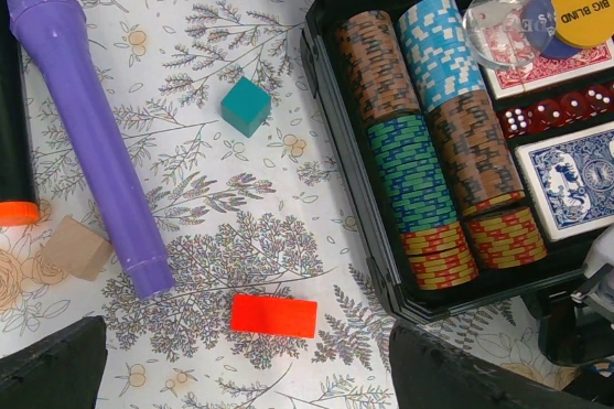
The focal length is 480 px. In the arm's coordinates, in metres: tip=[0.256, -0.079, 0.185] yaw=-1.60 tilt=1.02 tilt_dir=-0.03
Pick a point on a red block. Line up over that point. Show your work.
Red block: pixel (276, 316)
Spot straight below the gripper: (245, 332)
Offset right in the image ≈ 0.020 m
Offset up in the image ≈ 0.011 m
Image right, in the arm's axes = (cos(yaw), sin(yaw)) = (cos(-1.60), sin(-1.60)) = (-0.029, -1.000)
Image up, in the arm's axes = (-sin(yaw), cos(yaw)) = (1.000, -0.029)
Move = offset right * image right + offset up * image up = 0.020 * (-0.029, -1.000) + 0.011 * (1.000, -0.029) = (0.010, -0.020) m
Goal = tip + move = (0.256, -0.079) + (0.010, -0.020) = (0.266, -0.099) m
Distance to move = sqrt(0.010^2 + (-0.020)^2) = 0.022 m
Lined up already (within 0.02 m)? 0.022 >= 0.02, so no
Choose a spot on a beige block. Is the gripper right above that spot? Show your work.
Beige block: pixel (77, 250)
Spot straight below the gripper: (245, 332)
Offset right in the image ≈ -0.107 m
Offset up in the image ≈ 0.050 m
Image right, in the arm's axes = (cos(yaw), sin(yaw)) = (cos(-1.60), sin(-1.60)) = (-0.029, -1.000)
Image up, in the arm's axes = (-sin(yaw), cos(yaw)) = (1.000, -0.029)
Move = offset right * image right + offset up * image up = -0.107 * (-0.029, -1.000) + 0.050 * (1.000, -0.029) = (0.053, 0.106) m
Goal = tip + move = (0.256, -0.079) + (0.053, 0.106) = (0.309, 0.027) m
Distance to move = sqrt(0.053^2 + 0.106^2) = 0.119 m
Lined up (within 0.02 m)? 0.119 >= 0.02, so no
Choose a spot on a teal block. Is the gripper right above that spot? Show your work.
Teal block: pixel (246, 103)
Spot straight below the gripper: (245, 332)
Offset right in the image ≈ 0.000 m
Offset up in the image ≈ 0.152 m
Image right, in the arm's axes = (cos(yaw), sin(yaw)) = (cos(-1.60), sin(-1.60)) = (-0.029, -1.000)
Image up, in the arm's axes = (-sin(yaw), cos(yaw)) = (1.000, -0.029)
Move = offset right * image right + offset up * image up = 0.000 * (-0.029, -1.000) + 0.152 * (1.000, -0.029) = (0.152, -0.004) m
Goal = tip + move = (0.256, -0.079) + (0.152, -0.004) = (0.408, -0.083) m
Distance to move = sqrt(0.152^2 + (-0.004)^2) = 0.152 m
Lined up (within 0.02 m)? 0.152 >= 0.02, so no
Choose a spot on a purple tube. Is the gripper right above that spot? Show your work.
Purple tube: pixel (84, 99)
Spot straight below the gripper: (245, 332)
Offset right in the image ≈ -0.106 m
Offset up in the image ≈ 0.149 m
Image right, in the arm's axes = (cos(yaw), sin(yaw)) = (cos(-1.60), sin(-1.60)) = (-0.029, -1.000)
Image up, in the arm's axes = (-sin(yaw), cos(yaw)) = (1.000, -0.029)
Move = offset right * image right + offset up * image up = -0.106 * (-0.029, -1.000) + 0.149 * (1.000, -0.029) = (0.152, 0.102) m
Goal = tip + move = (0.256, -0.079) + (0.152, 0.102) = (0.408, 0.023) m
Distance to move = sqrt(0.152^2 + 0.102^2) = 0.183 m
Lined up (within 0.02 m)? 0.183 >= 0.02, so no
